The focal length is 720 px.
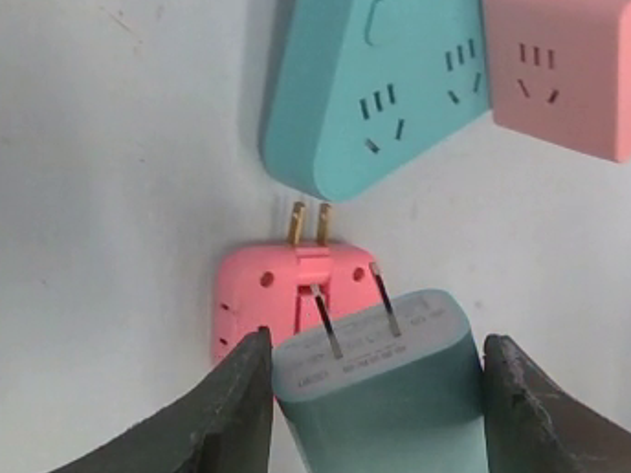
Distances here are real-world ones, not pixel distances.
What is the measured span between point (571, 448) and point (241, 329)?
182mm

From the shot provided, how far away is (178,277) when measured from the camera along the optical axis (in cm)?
25.5

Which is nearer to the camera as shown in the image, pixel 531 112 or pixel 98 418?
pixel 98 418

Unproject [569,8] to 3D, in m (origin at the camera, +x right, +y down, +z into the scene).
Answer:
(0.084, -0.076, 0.232)

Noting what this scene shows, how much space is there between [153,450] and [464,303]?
0.262 m

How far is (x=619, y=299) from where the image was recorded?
1.326 ft

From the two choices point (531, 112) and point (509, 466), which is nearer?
point (509, 466)

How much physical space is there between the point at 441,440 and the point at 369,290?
139mm

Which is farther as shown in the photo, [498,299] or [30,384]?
[498,299]

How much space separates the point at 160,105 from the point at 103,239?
0.156 ft

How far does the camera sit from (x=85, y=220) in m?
0.235

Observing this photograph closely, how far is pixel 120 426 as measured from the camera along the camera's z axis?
25.1 centimetres

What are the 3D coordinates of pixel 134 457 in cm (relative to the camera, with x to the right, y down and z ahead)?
(-2.1, 2.6, 8.5)

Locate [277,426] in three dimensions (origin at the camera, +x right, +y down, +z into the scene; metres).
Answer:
(-0.015, 0.075, 0.285)

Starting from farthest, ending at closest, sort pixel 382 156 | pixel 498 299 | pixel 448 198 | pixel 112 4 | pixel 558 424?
pixel 498 299, pixel 448 198, pixel 382 156, pixel 112 4, pixel 558 424

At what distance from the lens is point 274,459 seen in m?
0.288

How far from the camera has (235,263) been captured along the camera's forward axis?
25.6 cm

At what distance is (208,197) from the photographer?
0.842ft

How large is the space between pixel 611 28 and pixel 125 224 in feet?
0.556

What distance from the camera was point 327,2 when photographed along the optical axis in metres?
0.237

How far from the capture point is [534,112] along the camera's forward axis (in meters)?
0.267

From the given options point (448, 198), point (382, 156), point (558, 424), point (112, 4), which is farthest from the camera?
point (448, 198)

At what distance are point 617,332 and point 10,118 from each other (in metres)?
0.340
